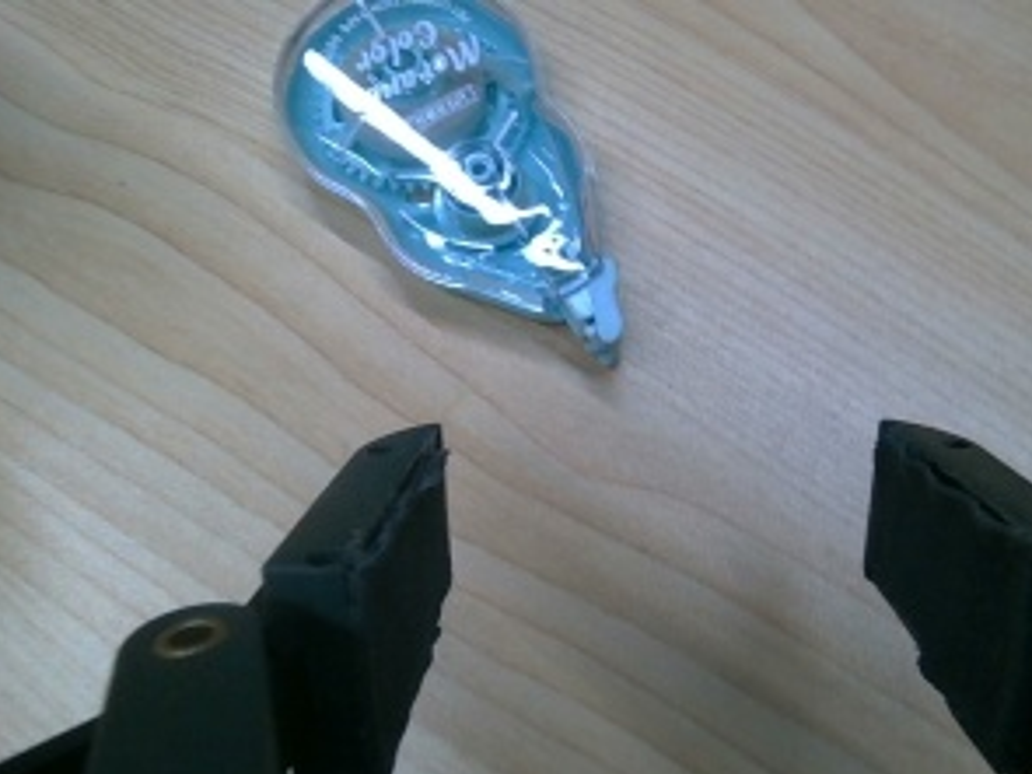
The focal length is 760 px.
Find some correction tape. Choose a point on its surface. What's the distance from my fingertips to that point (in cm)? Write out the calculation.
Where the fingertips would meet: at (657, 464), depth ≈ 11.2 cm
Correction tape: at (432, 138), depth ≈ 14.0 cm
Ahead = object depth - fingertip depth = 14.0 - 11.2 = 2.8 cm
Right of the fingertips ≈ -3.9 cm
Down from the fingertips ≈ -5.8 cm
Total distance = √(ahead² + right² + down²) = √(2.8² + (-3.9)² + (-5.8)²) = 7.5 cm
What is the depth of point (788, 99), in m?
0.158
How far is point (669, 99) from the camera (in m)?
0.159
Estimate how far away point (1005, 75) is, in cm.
16.0
